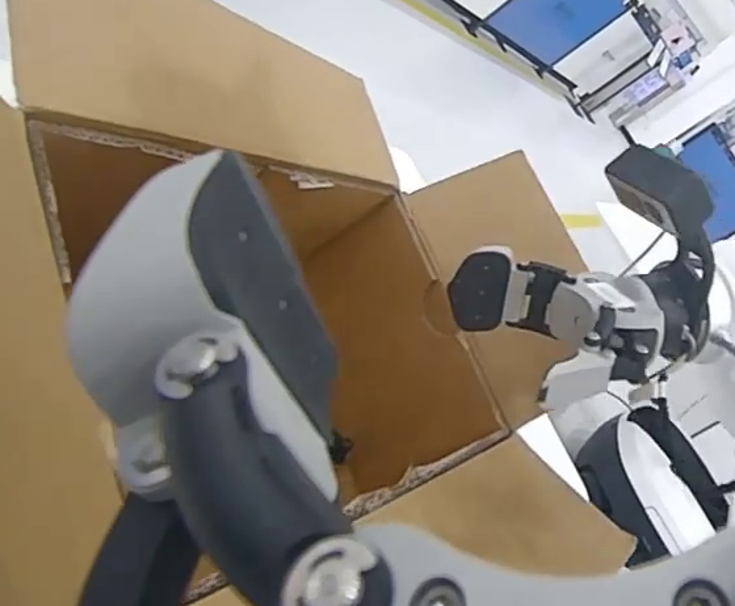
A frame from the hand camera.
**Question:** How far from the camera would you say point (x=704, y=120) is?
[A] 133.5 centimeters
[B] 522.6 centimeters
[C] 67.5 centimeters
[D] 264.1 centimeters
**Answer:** B

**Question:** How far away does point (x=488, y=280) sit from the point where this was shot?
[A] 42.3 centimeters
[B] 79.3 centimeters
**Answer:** A

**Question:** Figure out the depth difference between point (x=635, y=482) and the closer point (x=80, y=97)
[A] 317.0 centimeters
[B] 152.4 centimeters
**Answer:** B

